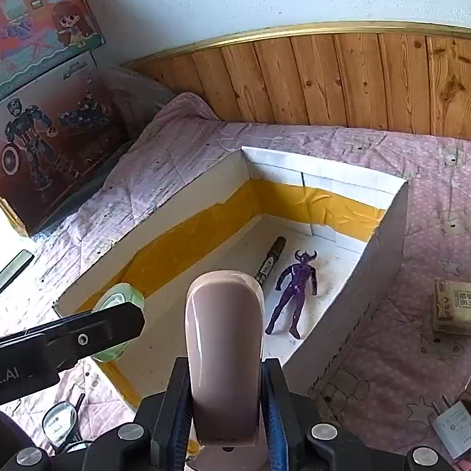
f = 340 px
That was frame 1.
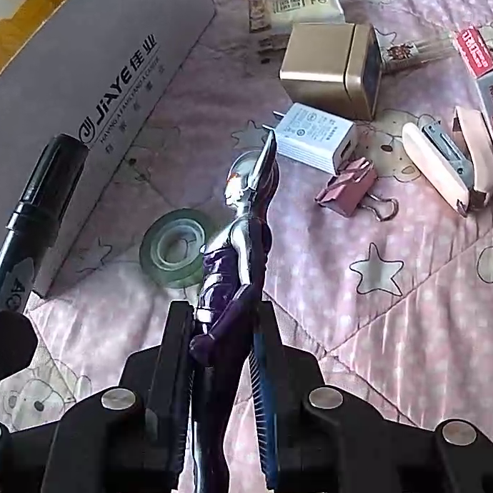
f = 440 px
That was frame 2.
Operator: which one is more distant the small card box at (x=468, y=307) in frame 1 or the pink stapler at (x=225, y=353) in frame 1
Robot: the small card box
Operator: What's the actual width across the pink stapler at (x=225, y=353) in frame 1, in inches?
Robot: 0.9 in
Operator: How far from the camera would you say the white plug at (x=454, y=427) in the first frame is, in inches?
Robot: 8.5 in
